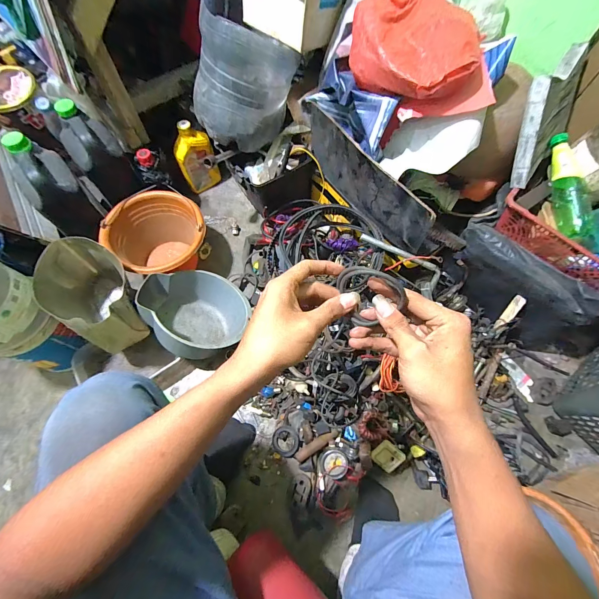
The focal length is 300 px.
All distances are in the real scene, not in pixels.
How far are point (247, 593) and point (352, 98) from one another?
0.871 metres

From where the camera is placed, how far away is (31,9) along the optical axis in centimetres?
57.5

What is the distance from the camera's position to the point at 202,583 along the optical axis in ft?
1.195

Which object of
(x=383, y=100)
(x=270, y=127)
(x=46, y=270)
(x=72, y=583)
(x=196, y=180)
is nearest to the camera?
(x=72, y=583)

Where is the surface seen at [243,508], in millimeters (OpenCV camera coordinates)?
(-127, 473, 674)

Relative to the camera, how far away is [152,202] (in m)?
0.830

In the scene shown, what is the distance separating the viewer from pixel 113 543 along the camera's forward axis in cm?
24.8

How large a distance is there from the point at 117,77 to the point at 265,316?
80.5 centimetres

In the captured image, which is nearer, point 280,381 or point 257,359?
point 257,359

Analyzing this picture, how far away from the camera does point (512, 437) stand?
720 millimetres

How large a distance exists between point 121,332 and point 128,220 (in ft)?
1.085

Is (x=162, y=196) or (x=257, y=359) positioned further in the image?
(x=162, y=196)

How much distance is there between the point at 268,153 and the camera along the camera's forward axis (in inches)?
33.70

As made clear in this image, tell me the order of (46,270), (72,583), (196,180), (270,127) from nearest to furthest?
1. (72,583)
2. (46,270)
3. (270,127)
4. (196,180)

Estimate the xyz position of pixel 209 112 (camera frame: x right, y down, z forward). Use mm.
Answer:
(-224, -463, 741)

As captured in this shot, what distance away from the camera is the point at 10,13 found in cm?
61.6

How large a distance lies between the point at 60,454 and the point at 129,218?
26.56 inches

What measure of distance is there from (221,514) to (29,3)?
107.1 centimetres

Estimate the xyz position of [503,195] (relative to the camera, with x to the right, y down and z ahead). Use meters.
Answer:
(0.467, -0.238, 0.684)

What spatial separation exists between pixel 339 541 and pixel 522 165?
872mm

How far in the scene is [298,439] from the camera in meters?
0.707

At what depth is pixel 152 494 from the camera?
255 mm

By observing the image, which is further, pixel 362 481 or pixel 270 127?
pixel 270 127
